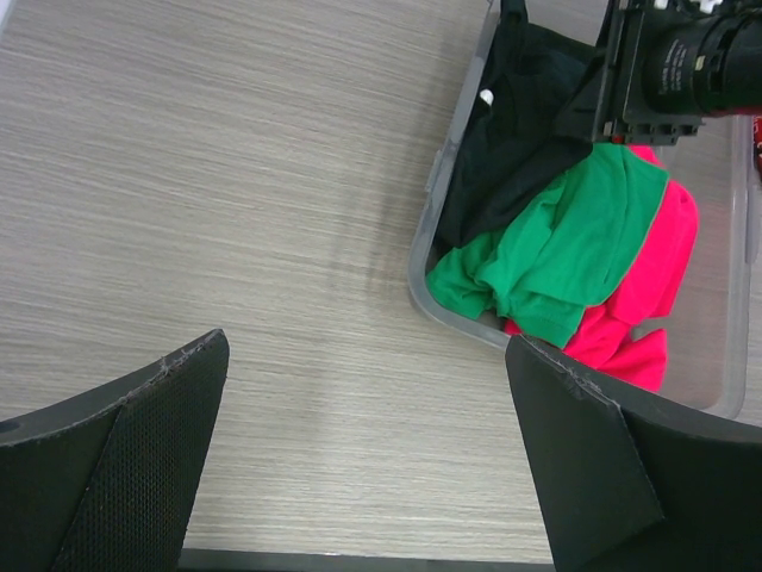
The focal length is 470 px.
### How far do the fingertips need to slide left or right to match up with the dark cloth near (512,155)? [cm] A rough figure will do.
12 right

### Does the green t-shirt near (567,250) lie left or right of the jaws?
right

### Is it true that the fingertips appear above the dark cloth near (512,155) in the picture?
no

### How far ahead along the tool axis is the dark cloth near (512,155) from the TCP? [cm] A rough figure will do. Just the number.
26

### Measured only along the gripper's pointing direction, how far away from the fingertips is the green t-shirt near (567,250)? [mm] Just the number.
188

